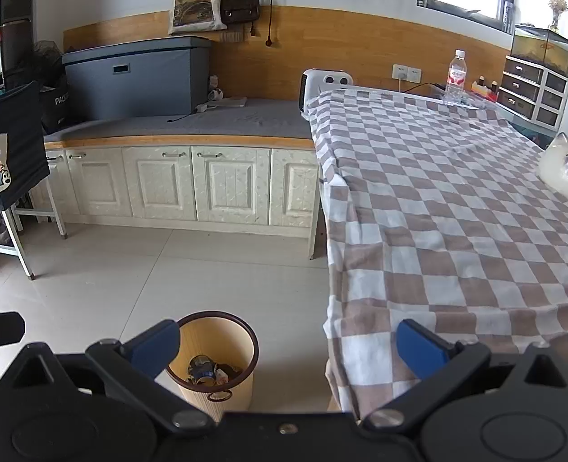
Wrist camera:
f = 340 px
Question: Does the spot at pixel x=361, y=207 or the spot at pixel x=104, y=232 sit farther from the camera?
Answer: spot at pixel x=104, y=232

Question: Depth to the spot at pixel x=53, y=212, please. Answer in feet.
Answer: 4.7

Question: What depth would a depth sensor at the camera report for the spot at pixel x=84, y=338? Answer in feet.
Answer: 3.4

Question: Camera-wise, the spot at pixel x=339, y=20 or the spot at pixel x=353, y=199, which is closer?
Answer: spot at pixel x=353, y=199

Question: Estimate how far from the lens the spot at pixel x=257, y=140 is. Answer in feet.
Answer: 4.3

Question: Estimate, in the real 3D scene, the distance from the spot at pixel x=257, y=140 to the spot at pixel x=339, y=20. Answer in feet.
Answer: 2.9

